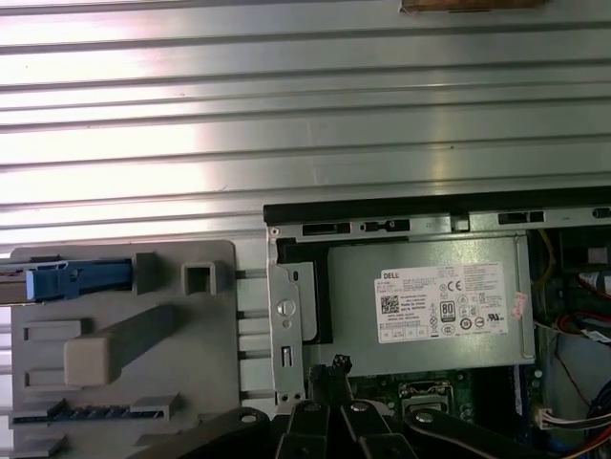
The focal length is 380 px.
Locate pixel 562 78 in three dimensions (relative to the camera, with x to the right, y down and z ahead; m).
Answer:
(0.267, -0.161, 0.386)

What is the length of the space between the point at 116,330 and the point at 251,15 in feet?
1.05

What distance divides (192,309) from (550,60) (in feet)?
1.45

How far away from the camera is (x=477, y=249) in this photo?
22.1 centimetres

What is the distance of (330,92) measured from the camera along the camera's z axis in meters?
0.38

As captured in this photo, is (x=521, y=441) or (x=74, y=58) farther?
(x=74, y=58)

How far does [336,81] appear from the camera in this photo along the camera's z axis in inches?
15.01

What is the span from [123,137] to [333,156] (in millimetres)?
211

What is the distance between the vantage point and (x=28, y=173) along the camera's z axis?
1.227 feet

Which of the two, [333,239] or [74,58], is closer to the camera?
[333,239]

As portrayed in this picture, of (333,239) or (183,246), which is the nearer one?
(333,239)

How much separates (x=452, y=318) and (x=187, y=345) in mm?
253

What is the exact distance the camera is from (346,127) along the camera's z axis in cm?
38.1

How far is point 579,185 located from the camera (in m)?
0.38

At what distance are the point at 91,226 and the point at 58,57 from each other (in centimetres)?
17.3

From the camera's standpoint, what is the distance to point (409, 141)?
38.2 cm

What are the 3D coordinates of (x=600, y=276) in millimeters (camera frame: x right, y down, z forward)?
(240, 34, 303)

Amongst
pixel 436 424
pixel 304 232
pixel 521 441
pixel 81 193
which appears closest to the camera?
pixel 436 424

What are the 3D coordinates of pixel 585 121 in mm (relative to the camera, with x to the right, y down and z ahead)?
(290, -116, 385)

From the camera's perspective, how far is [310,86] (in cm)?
38.1

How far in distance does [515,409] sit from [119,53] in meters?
0.51

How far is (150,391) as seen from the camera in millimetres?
361

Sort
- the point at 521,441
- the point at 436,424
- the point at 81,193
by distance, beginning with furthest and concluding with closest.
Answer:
the point at 81,193
the point at 521,441
the point at 436,424
